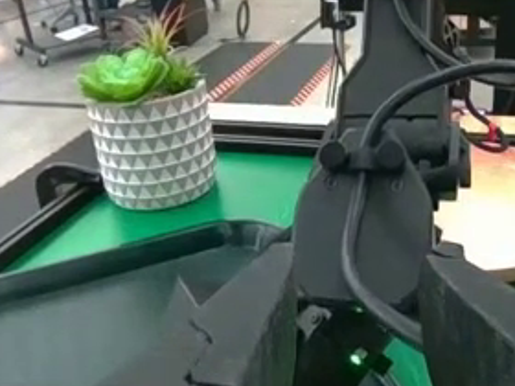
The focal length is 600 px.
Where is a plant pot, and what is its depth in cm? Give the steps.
Position in the image: (153, 135)
Edges: (97, 160), (211, 140)
Size in pixels = √((211 - 97)² + (160 - 140)²) = 116 px
True size ≈ 12.9 cm
Distance from the camera = focal length · true size / size in pixels = 600 · 12.9 / 116 = 66.7 cm
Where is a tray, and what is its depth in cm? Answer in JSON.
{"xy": [43, 328], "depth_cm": 51.0}
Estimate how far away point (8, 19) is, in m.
5.883
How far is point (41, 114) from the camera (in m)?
3.737
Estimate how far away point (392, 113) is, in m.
0.318
